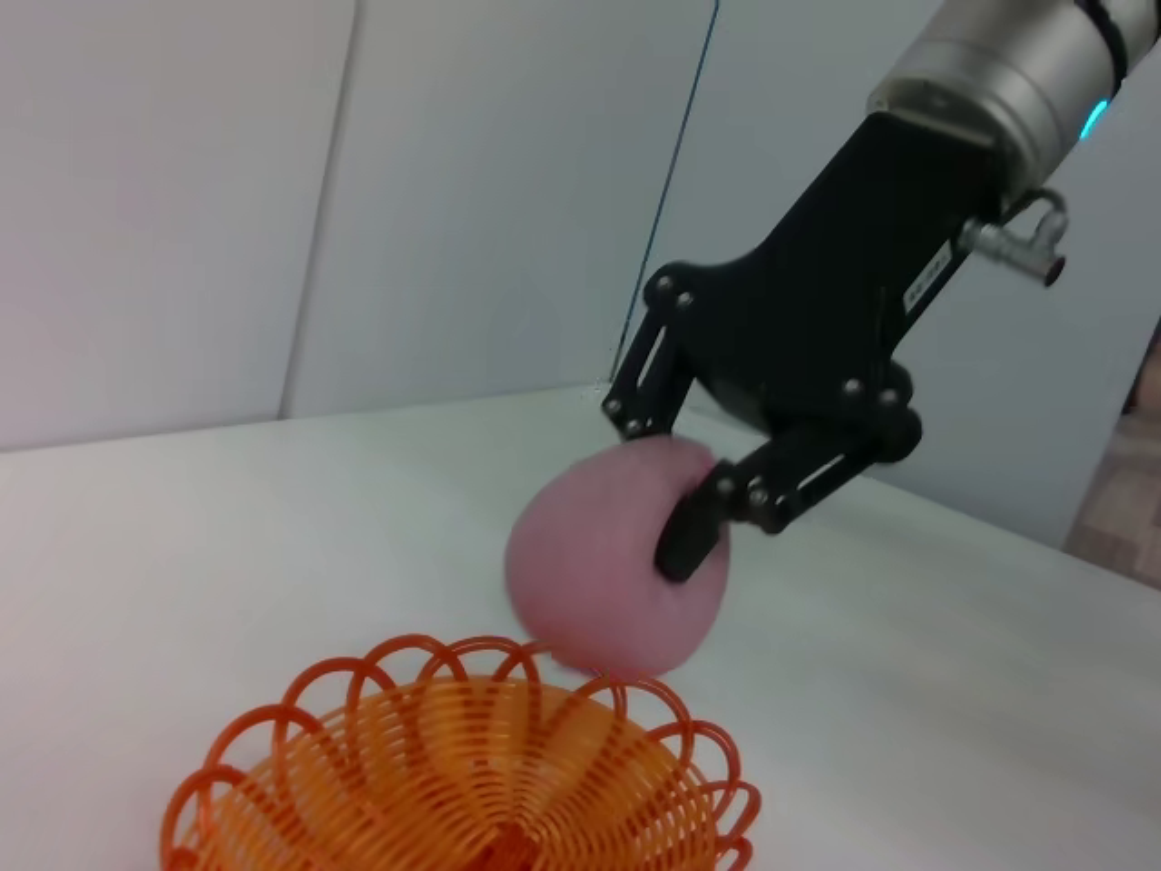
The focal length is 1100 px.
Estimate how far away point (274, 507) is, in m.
0.494
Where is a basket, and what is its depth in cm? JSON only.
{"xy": [448, 770], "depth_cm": 31.2}
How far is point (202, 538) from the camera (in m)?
0.446
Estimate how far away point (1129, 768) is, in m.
0.462
